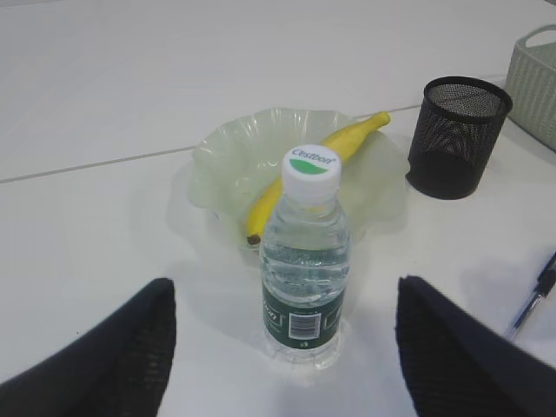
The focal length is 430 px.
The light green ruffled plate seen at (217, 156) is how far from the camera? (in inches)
Estimated at 17.6 inches.
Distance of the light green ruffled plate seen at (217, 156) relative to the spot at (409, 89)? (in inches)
About 13.3 inches.
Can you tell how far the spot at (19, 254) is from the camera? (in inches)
I'd say 16.0 inches.
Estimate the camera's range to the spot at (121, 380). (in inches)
Maybe 3.3 inches.
